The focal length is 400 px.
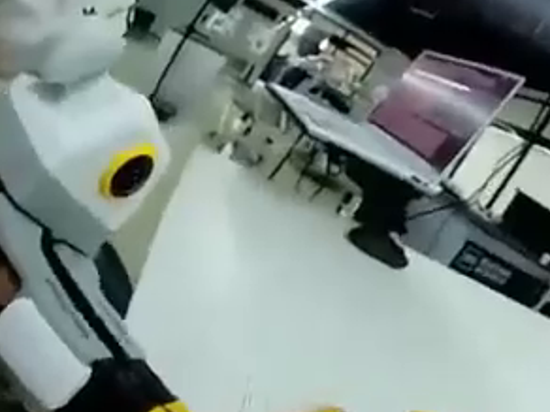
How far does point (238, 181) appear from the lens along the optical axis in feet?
1.875

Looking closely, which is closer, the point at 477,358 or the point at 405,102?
the point at 477,358

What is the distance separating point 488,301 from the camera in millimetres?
679

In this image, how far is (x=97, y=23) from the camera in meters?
0.132

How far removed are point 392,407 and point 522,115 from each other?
4894mm

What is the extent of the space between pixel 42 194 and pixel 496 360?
525mm

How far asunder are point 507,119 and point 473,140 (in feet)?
15.005

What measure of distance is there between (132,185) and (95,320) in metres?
0.057

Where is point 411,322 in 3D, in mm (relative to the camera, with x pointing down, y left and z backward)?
(135, -154, -426)

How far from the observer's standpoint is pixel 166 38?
11.649 ft

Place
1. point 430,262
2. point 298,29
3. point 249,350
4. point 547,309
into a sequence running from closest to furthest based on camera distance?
point 249,350 < point 430,262 < point 547,309 < point 298,29

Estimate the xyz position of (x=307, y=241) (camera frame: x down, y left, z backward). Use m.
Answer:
(0.045, -0.041, -0.501)

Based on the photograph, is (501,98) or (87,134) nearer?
(87,134)

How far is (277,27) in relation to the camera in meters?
5.334

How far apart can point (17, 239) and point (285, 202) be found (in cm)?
49.4

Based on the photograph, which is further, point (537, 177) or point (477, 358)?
point (537, 177)

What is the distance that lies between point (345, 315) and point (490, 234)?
84.66 inches

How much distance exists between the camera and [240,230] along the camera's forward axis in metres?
0.427

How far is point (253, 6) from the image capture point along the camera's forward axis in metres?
5.220

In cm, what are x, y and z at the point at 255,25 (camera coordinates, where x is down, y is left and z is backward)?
(-256.4, 37.8, -530.4)

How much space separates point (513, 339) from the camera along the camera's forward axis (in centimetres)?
54.7

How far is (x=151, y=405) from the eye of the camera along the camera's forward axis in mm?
111

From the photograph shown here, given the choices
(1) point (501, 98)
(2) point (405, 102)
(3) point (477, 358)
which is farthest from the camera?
(2) point (405, 102)
